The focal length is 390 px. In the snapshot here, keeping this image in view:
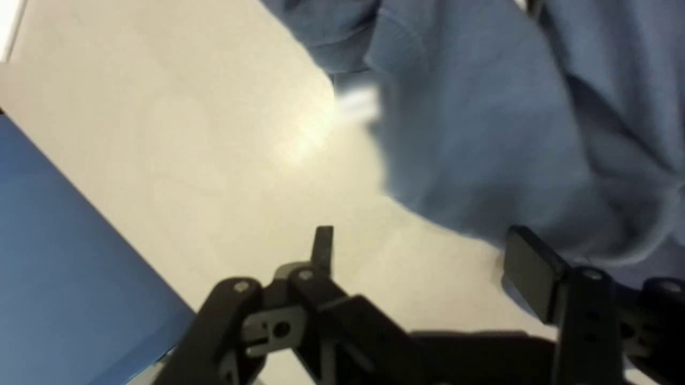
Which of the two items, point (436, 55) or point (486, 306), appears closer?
point (436, 55)

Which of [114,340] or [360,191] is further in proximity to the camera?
[114,340]

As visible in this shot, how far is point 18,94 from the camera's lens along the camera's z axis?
17.11 inches

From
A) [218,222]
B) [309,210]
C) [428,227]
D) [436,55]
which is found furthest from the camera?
[218,222]

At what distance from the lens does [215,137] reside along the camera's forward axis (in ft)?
1.056

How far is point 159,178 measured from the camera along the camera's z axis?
0.375m

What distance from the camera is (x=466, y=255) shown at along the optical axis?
0.260m

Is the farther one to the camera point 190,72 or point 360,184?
point 190,72

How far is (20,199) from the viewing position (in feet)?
1.956

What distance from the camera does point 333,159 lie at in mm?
279

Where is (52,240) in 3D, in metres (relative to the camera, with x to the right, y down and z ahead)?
(-0.447, 0.073, 0.604)

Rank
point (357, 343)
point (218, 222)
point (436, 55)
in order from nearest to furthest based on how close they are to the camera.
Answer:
point (357, 343), point (436, 55), point (218, 222)

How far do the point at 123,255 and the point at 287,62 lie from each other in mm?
530

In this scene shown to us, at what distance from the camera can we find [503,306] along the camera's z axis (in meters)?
0.263

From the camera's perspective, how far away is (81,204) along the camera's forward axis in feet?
2.072

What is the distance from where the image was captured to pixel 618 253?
0.174m

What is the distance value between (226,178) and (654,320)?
0.296 m

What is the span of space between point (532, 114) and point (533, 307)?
0.085m

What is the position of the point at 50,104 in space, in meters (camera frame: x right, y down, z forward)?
(-0.308, -0.094, 0.413)

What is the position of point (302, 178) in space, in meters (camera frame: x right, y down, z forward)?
(-0.031, -0.011, 0.297)

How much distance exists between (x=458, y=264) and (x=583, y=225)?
0.096m

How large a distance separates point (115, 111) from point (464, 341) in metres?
0.383

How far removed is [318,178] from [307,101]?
56 millimetres
